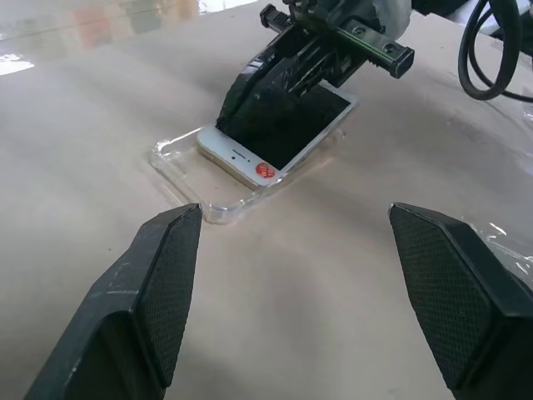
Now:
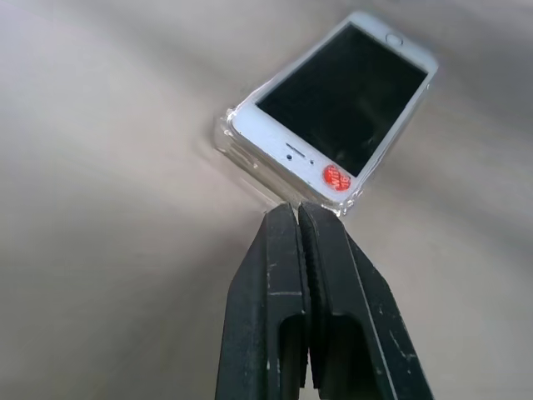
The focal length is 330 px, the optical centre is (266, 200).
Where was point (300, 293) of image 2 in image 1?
on the gripper
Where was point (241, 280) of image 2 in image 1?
on the gripper
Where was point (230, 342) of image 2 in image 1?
on the gripper
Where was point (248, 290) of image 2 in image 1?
on the gripper
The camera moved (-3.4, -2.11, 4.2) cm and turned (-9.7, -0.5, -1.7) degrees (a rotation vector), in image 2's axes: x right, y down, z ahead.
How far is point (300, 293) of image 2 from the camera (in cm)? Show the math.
In image 1: it moves with the camera, so can't triangulate
Estimated depth ≈ 6.0 cm
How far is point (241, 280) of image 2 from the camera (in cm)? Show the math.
In image 1: it moves with the camera, so can't triangulate
Estimated depth ≈ 6.7 cm
